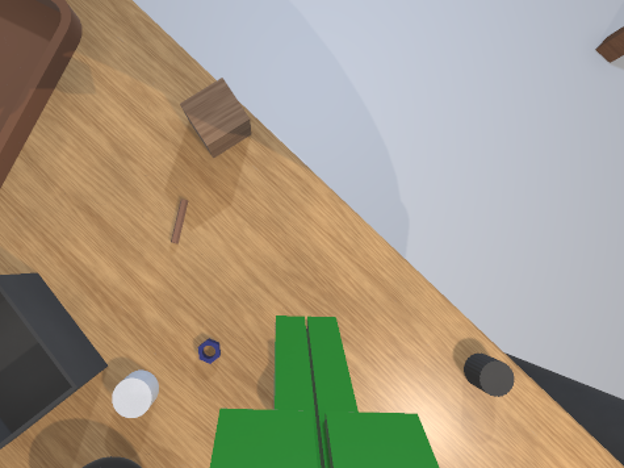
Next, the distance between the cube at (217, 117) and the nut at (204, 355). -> 18 centimetres.
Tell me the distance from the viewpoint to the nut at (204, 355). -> 31 centimetres.
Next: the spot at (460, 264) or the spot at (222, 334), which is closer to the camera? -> The spot at (222, 334).
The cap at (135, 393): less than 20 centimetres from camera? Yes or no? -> No.
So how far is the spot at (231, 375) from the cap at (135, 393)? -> 7 centimetres.
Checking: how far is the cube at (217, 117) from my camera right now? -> 29 centimetres.
